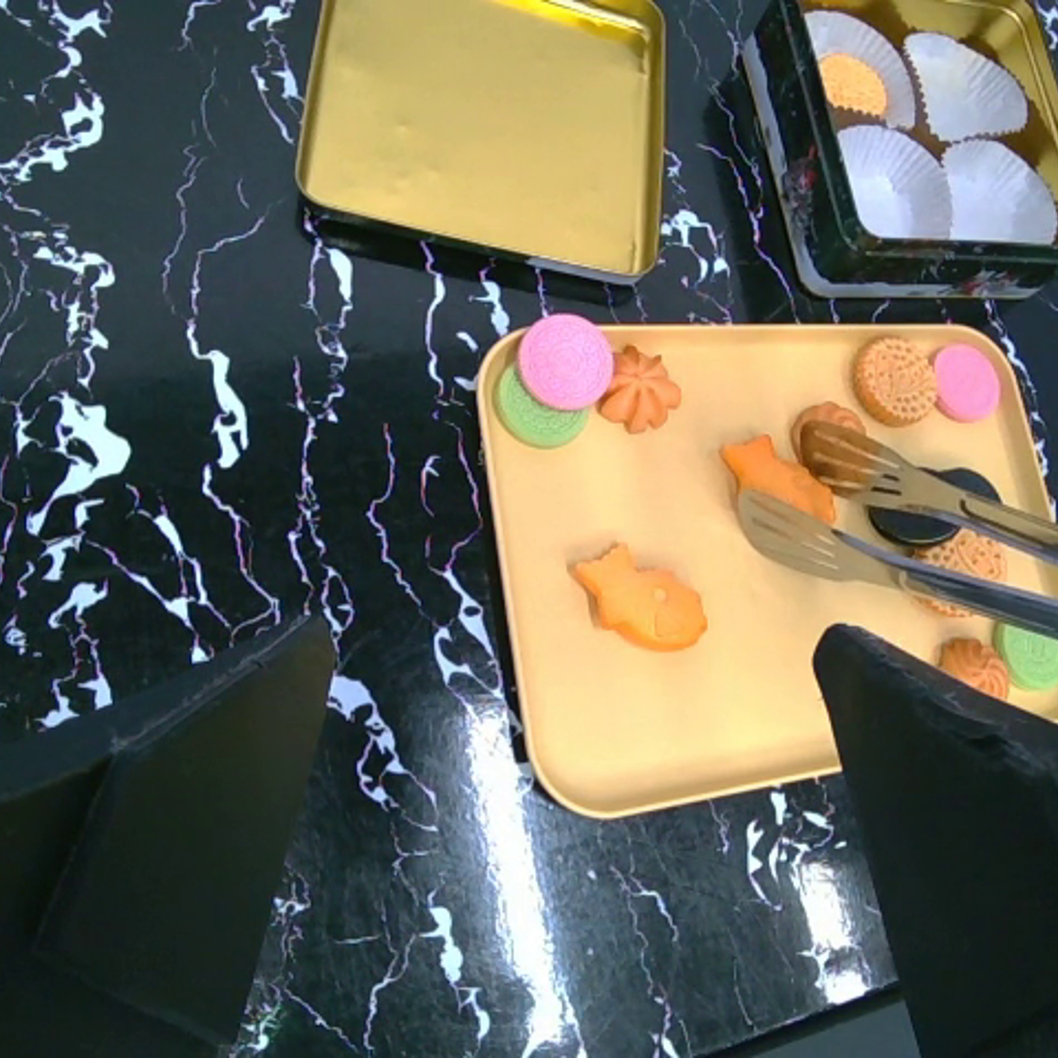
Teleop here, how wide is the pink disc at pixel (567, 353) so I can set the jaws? 1.7 inches
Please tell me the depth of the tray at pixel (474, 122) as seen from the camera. 16.9 inches
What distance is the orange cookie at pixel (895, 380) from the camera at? 17.8 inches
